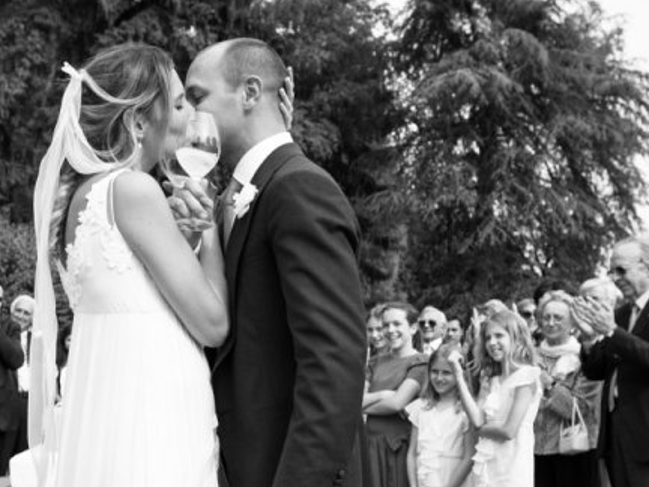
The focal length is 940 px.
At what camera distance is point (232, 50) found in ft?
8.21

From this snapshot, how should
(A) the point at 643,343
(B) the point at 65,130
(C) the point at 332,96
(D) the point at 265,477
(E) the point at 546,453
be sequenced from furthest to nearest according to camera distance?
1. (C) the point at 332,96
2. (E) the point at 546,453
3. (A) the point at 643,343
4. (B) the point at 65,130
5. (D) the point at 265,477

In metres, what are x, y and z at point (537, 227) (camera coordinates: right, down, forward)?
(5.88, -0.40, 27.34)

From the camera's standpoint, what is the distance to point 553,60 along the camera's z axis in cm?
2807

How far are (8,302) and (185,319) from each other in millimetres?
13672

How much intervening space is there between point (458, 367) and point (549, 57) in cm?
2276

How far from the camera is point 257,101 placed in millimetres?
2518

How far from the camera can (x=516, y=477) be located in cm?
546

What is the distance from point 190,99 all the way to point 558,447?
15.1 feet

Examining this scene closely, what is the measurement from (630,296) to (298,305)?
14.1ft

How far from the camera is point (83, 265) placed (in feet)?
7.96

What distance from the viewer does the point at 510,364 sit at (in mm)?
5805

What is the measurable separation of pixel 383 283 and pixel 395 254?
3.20ft

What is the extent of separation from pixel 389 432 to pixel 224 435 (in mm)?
4390

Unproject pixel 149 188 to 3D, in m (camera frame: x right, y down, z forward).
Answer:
(-0.45, -0.14, 2.40)

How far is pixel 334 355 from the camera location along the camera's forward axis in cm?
210

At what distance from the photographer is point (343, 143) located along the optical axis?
2777 cm

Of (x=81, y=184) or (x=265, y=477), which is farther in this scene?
(x=81, y=184)

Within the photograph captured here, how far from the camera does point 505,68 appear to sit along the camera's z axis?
27228 millimetres

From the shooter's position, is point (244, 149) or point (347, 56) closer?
point (244, 149)

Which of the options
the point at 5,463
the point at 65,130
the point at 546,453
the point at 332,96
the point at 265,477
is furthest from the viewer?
the point at 332,96

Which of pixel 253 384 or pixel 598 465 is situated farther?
pixel 598 465

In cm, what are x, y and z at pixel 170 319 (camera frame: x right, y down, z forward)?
(-39, 19, 236)
